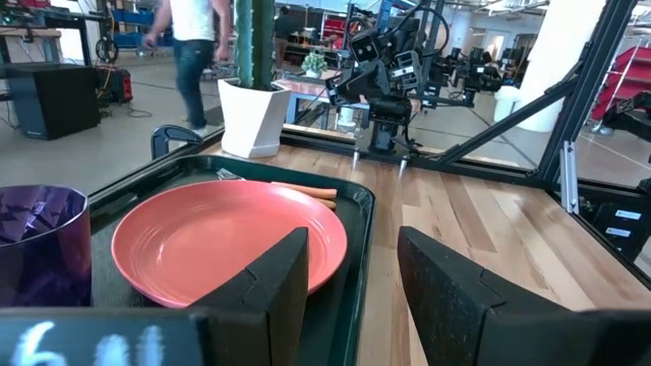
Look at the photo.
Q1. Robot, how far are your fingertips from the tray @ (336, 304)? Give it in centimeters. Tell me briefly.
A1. About 24.7 cm.

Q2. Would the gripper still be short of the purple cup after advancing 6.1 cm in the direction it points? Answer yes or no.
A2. yes

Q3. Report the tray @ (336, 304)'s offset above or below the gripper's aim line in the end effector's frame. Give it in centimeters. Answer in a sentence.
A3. In the end effector's frame, the vertical correction needed to align with the tray @ (336, 304) is 17.2 cm down.

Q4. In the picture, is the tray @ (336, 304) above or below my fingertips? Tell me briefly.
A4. In the picture, the tray @ (336, 304) is below the fingertips.

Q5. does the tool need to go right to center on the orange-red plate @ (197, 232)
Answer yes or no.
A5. no

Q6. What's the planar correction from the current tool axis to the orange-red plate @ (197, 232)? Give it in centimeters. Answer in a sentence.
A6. Move the gripper 17.3 cm left and 13.9 cm down.

